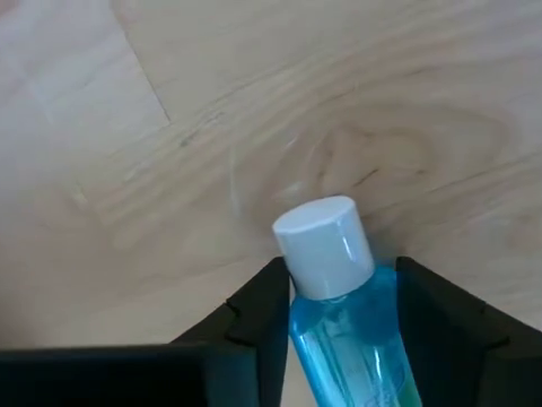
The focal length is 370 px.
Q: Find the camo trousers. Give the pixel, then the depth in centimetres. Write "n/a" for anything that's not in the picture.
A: n/a
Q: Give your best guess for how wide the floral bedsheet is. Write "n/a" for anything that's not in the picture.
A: n/a
